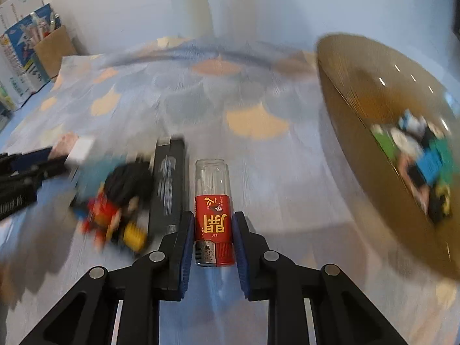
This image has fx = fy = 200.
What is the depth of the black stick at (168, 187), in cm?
13.8
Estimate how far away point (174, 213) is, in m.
0.122
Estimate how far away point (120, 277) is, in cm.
6.6
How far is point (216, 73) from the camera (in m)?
0.204
